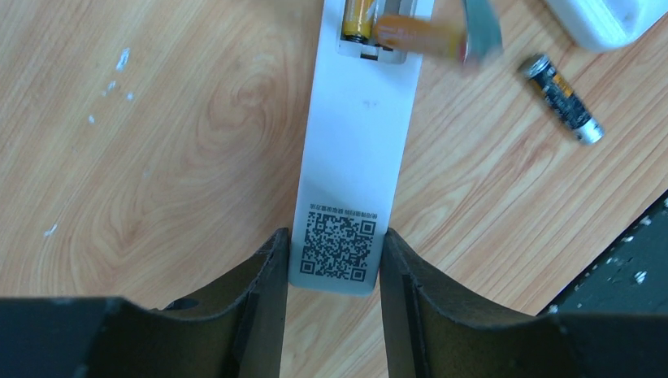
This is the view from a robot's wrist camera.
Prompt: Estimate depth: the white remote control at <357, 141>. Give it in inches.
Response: The white remote control at <357, 141> sits about 4.6 in away.

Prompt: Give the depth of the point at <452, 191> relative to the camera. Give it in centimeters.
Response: Somewhere near 15.1 cm.

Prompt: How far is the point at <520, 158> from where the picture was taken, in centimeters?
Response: I'd estimate 14.8 cm.

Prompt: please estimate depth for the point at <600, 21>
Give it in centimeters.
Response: About 12.0 cm from the camera.

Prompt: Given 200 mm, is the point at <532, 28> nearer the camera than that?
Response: yep

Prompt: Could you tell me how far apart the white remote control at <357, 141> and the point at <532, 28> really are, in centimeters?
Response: ~8.7 cm

